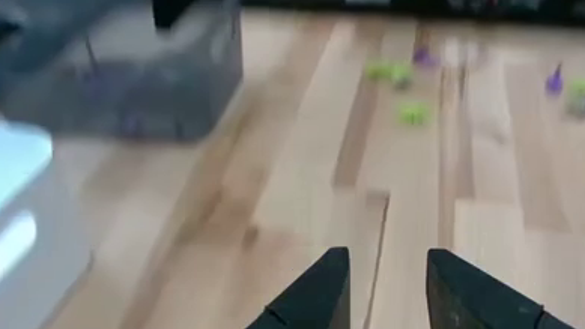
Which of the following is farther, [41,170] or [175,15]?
[175,15]

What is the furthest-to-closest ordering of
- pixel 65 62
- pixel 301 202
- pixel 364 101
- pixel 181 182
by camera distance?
1. pixel 65 62
2. pixel 364 101
3. pixel 181 182
4. pixel 301 202

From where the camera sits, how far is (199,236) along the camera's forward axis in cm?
31.6

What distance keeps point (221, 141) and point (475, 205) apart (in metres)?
0.197

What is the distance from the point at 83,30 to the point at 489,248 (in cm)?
43.7

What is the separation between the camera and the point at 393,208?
0.317m

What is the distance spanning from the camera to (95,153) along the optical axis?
392 mm

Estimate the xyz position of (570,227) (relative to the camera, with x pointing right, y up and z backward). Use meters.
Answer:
(0.176, -0.040, -0.289)

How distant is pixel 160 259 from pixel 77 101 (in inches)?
6.05

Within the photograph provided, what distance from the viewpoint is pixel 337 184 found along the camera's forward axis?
340mm

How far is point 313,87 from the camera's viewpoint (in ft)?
1.441

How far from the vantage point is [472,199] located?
316mm

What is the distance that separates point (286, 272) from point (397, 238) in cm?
7.2

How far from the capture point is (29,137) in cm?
27.2

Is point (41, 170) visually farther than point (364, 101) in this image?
No

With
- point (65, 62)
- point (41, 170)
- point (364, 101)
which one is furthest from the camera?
point (65, 62)

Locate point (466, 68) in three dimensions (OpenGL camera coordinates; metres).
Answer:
(0.163, 0.090, -0.444)

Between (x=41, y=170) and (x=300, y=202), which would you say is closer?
(x=41, y=170)

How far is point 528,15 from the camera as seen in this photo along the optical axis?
19.37 inches

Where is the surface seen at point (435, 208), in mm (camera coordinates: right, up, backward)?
(95, -29, -313)

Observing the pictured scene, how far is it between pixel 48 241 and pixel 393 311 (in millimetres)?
185

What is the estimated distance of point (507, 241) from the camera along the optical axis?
0.939 feet

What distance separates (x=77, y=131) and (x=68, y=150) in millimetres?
18
